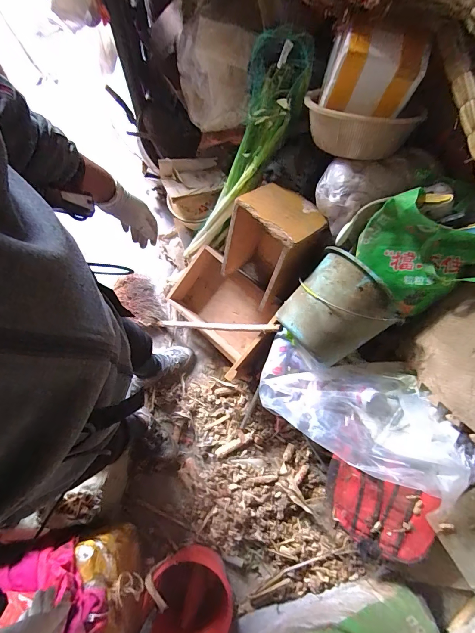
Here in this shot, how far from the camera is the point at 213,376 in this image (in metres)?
1.325

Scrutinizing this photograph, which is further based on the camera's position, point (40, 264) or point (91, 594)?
point (91, 594)

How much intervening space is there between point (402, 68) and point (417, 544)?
1.099 meters

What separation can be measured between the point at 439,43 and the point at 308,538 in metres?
1.386

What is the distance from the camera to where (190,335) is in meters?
1.416

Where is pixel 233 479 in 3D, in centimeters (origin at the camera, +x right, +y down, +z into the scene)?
(-1.4, 60.7, 117.3)

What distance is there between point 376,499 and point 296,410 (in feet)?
0.994

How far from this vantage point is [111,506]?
110.4 cm

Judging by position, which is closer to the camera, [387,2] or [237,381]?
[387,2]

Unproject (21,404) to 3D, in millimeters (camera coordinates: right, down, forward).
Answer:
(-134, 56, 197)

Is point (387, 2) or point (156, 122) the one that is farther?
point (156, 122)

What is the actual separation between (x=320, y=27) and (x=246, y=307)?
0.846 meters

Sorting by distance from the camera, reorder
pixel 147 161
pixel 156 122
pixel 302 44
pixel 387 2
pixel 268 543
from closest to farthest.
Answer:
pixel 387 2 < pixel 302 44 < pixel 268 543 < pixel 147 161 < pixel 156 122

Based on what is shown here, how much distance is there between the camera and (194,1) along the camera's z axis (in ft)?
3.876

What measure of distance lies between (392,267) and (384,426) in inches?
16.53

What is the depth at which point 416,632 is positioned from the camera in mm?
676

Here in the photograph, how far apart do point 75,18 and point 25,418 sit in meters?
1.335

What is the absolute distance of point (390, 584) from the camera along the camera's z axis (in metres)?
0.799

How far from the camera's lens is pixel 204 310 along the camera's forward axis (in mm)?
1396

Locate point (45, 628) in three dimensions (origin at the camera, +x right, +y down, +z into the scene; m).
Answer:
(-0.276, 0.449, 0.440)

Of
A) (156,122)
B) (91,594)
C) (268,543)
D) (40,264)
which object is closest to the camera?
(40,264)

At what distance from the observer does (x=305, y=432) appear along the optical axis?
81.7cm

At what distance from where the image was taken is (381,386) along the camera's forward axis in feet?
2.919
